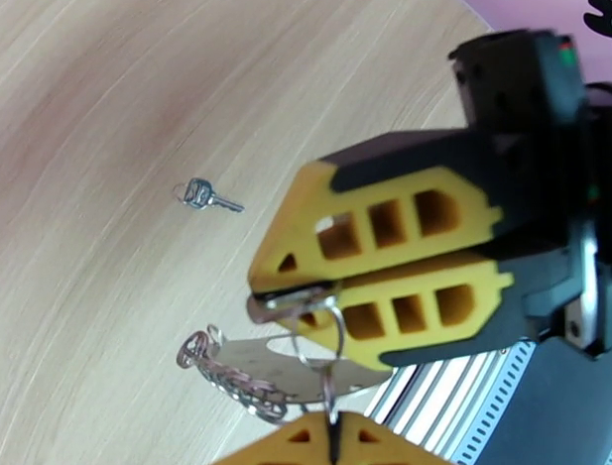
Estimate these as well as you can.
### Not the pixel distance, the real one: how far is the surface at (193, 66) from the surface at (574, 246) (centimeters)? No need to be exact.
36 centimetres

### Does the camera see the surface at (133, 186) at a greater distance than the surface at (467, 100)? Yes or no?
yes

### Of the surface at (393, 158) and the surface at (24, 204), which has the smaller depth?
the surface at (393, 158)

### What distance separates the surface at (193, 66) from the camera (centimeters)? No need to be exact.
36 centimetres

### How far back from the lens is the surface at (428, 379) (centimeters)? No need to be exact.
40 centimetres

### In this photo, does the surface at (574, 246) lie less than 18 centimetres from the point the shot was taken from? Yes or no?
yes

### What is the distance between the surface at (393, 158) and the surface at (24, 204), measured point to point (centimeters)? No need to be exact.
35 centimetres

